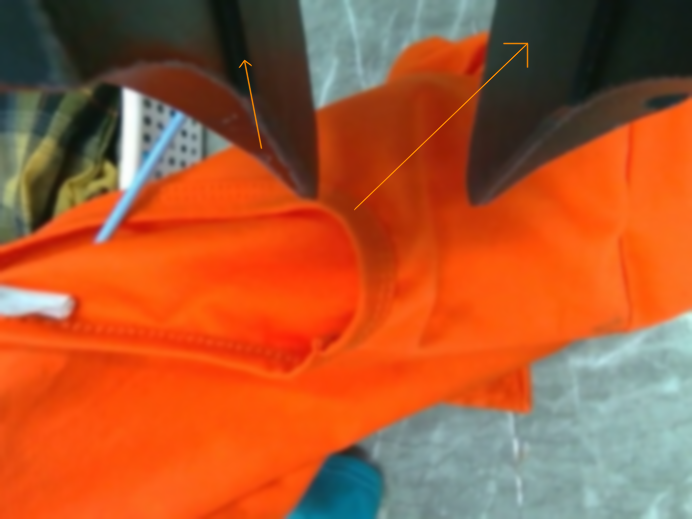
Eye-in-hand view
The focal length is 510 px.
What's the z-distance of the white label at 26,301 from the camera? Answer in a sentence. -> The depth at the white label at 26,301 is 0.154 m.
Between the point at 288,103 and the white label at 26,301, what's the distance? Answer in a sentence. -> Measured point to point, the point at 288,103 and the white label at 26,301 are 0.108 m apart.
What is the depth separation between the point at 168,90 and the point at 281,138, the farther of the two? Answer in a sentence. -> Behind the point at 168,90, at a greater camera distance, sits the point at 281,138, by 0.024 m.
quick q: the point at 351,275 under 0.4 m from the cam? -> Yes
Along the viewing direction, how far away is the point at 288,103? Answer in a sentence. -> The range from the camera to the point at 288,103 is 0.101 m.
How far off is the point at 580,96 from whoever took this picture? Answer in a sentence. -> The z-distance from the camera to the point at 580,96 is 0.071 m.
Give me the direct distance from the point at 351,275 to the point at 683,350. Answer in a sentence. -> The segment joining the point at 351,275 and the point at 683,350 has a length of 0.187 m.
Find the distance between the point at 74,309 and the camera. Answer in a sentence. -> The camera is separated from the point at 74,309 by 0.159 m.
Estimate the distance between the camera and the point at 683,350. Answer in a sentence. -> From the lens, the point at 683,350 is about 0.243 m away.
